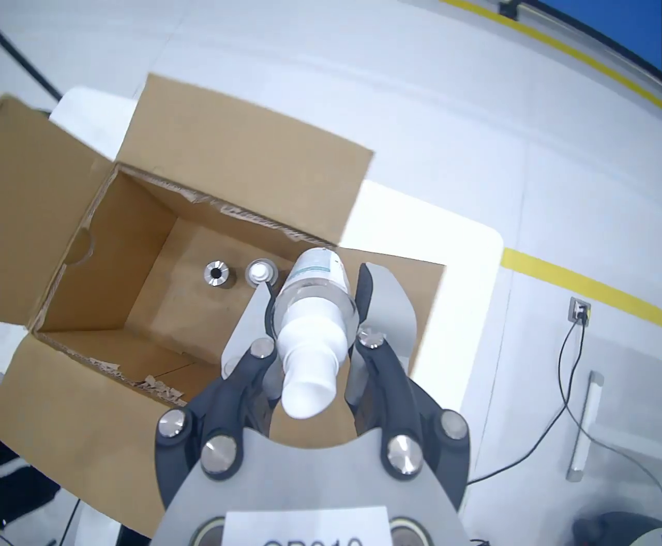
What's the z-distance of the white cap at x=315, y=304 from the camera?
Answer: About 9.6 cm.
From the camera's point of view, is the can at x=261, y=271 or the cylinder at x=217, y=274 farther away?
Answer: The cylinder.
If I drew a straight line from the point at x=83, y=378 to the cylinder at x=217, y=274, how long would it be?
Answer: About 20.2 cm.
So which is further, the point at x=83, y=378 or the point at x=431, y=172?
Answer: The point at x=431, y=172.
Depth to the point at x=495, y=331, please.
Answer: About 103.4 cm.
Tell me the distance from the camera to the point at x=567, y=430.
Answer: About 96.8 cm.
What's the range from the camera to the point at x=335, y=72?
Answer: About 127.2 cm.
Which has the larger distance to the camera, the point at x=349, y=60 or the point at x=307, y=306?
Answer: The point at x=349, y=60.
